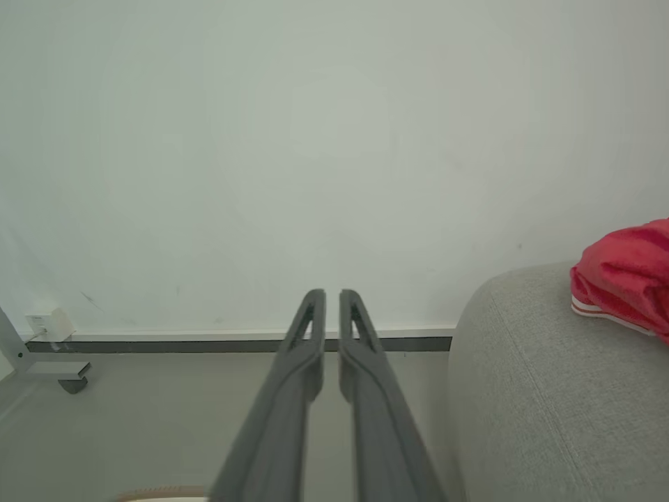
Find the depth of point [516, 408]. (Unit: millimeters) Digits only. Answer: 284
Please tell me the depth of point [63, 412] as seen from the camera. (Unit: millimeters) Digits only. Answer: 750
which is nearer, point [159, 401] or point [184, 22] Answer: point [184, 22]
